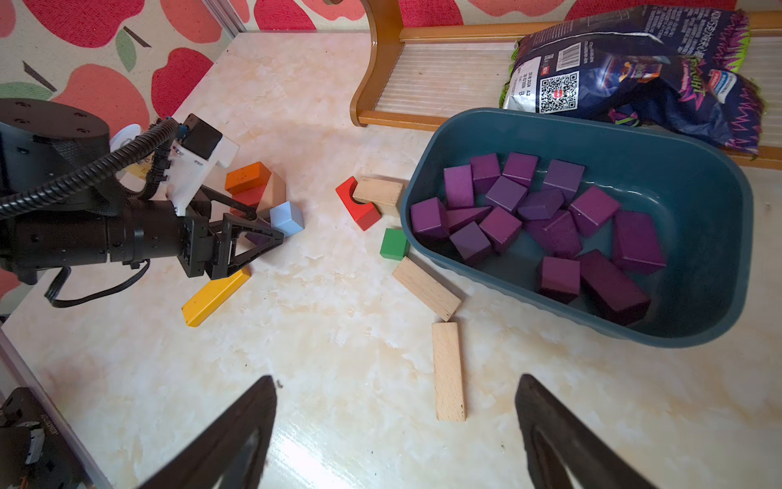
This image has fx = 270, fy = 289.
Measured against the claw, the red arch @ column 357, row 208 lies left.
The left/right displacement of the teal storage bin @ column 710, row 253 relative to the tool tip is 23.7 cm to the right.
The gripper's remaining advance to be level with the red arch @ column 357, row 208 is 24.4 cm.
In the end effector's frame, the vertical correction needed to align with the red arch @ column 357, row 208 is 3.1 cm down.
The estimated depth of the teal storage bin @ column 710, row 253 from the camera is 20.5 cm.
